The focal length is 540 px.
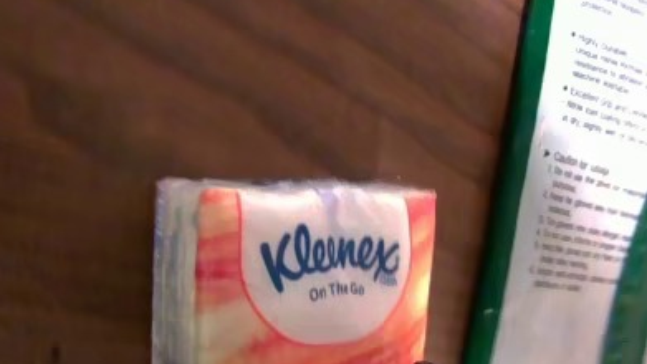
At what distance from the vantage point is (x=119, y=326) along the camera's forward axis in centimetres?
9.8

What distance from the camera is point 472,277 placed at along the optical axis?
153mm

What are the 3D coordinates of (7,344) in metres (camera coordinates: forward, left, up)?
(0.087, 0.055, -0.029)

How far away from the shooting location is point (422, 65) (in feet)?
0.453

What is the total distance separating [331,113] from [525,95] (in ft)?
0.205

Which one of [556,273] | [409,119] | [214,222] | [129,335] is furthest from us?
[556,273]

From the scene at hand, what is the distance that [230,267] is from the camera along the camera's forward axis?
0.079 metres

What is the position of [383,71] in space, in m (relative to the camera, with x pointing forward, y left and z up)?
(0.131, -0.014, 0.026)

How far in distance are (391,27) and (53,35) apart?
2.97 inches

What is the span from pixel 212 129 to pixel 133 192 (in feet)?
0.067

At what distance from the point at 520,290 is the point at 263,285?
9.7cm

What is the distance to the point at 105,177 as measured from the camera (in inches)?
3.77

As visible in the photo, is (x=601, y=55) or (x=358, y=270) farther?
(x=601, y=55)

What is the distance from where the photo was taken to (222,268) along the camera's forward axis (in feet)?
0.257

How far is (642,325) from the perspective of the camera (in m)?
0.182

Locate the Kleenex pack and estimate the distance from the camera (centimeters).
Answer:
(303, 288), 8.6 centimeters

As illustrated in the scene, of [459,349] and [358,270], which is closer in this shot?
[358,270]

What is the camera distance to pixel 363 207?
9.3cm
